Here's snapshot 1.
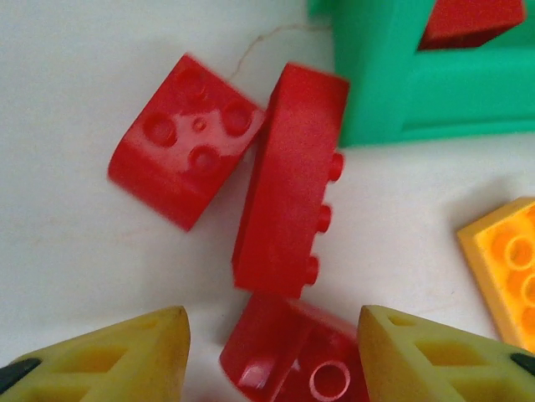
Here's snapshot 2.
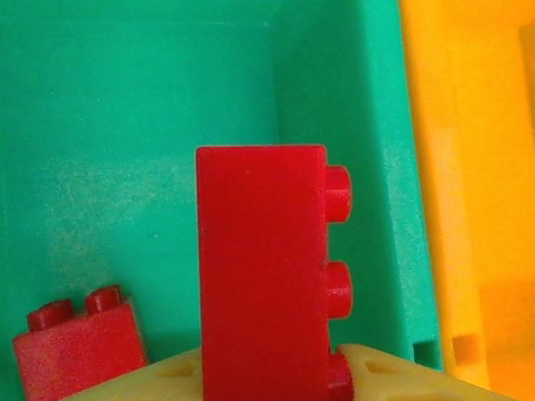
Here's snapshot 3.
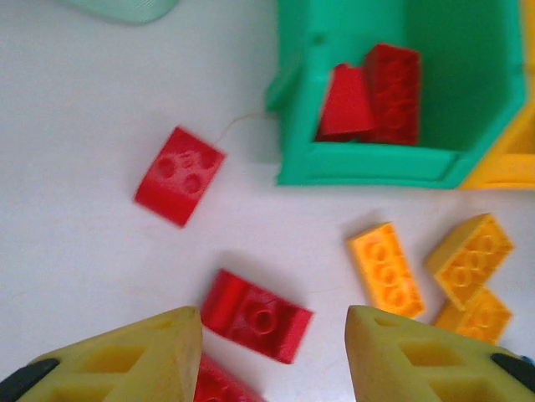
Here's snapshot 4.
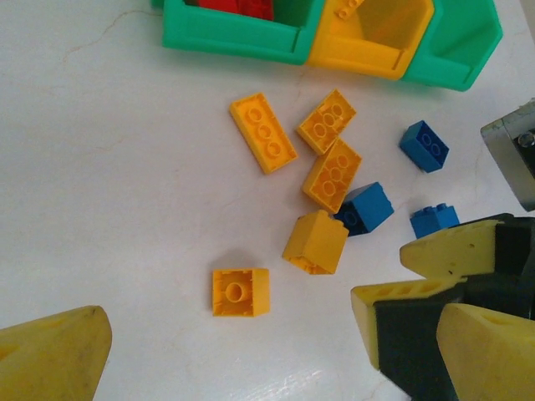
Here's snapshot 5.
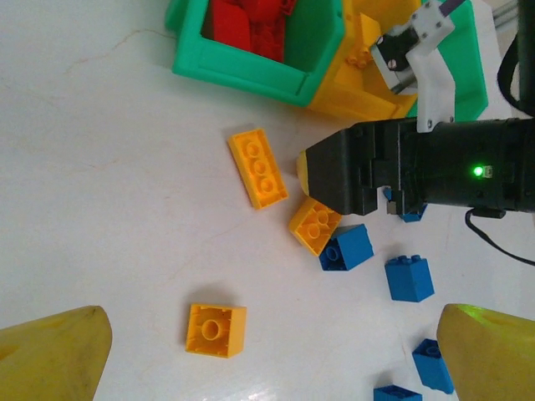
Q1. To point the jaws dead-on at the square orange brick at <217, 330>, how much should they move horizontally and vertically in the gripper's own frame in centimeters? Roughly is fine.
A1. 4 to the left, 10 down

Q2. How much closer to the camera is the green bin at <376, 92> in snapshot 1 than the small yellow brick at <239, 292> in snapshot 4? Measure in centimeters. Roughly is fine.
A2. 14

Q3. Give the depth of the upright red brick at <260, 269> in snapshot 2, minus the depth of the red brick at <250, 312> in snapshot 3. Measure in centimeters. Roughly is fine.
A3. -11

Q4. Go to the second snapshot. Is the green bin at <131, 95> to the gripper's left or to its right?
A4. left

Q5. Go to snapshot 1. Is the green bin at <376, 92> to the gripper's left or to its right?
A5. right

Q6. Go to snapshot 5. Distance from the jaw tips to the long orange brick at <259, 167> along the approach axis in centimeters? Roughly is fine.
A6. 19

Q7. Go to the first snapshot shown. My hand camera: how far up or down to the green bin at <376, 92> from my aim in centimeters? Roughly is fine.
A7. 6 up

